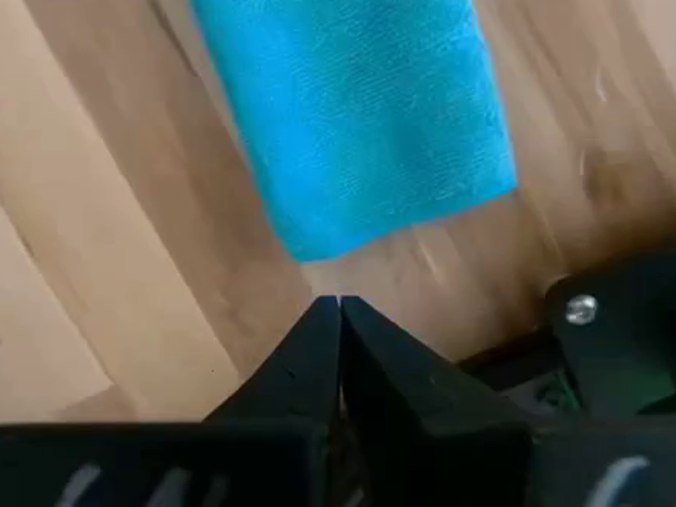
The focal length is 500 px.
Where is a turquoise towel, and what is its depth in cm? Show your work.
Pixel: (346, 45)
Opposite edges: (234, 112), (477, 24)
Size in the image = sqrt((477 - 234)^2 + (112 - 24)^2) = 258 px
Physical size ≈ 8.4 cm
Distance = focal length * physical size / size in the image = 500 * 8.4 / 258 = 16.3 cm
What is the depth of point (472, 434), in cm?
4.5
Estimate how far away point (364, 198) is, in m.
0.174
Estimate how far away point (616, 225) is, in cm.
17.8
